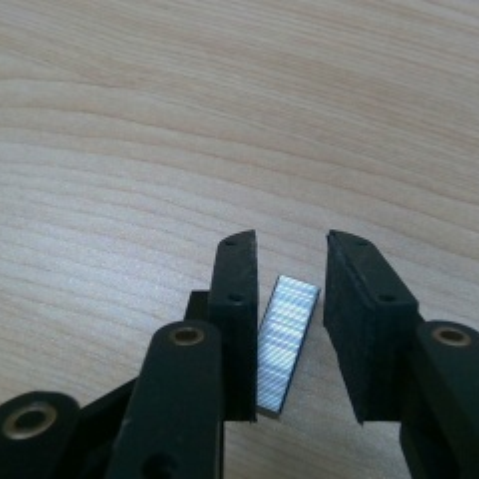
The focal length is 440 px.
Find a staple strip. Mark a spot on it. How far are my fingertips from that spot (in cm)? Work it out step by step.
Where the fingertips would meet: pixel (289, 264), depth ≈ 11.2 cm
Staple strip: pixel (286, 346), depth ≈ 11.6 cm
Ahead = object depth − fingertip depth = 11.6 − 11.2 = 0.4 cm
Right of the fingertips ≈ 0.0 cm
Down from the fingertips ≈ 2.2 cm
Total distance = √(ahead² + right² + down²) = √(0.4² + 0.0² + 2.2²) = 2.2 cm
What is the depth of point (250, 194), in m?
0.145
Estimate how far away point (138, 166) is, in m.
0.152
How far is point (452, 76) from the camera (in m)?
0.159
